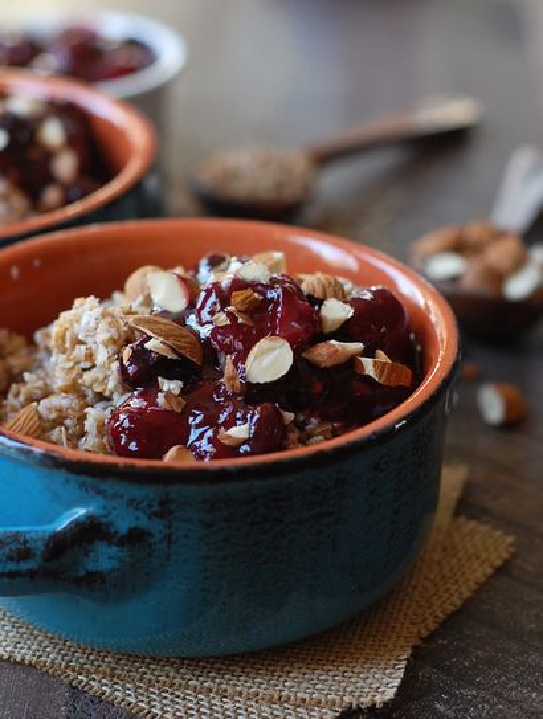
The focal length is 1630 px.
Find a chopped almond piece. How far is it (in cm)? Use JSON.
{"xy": [333, 352], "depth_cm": 41.8}
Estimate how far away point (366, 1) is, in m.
1.071
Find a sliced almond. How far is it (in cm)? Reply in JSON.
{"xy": [170, 335], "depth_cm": 41.6}
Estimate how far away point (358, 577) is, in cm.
40.5
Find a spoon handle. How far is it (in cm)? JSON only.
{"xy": [401, 127], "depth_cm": 76.8}
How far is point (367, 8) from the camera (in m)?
1.047
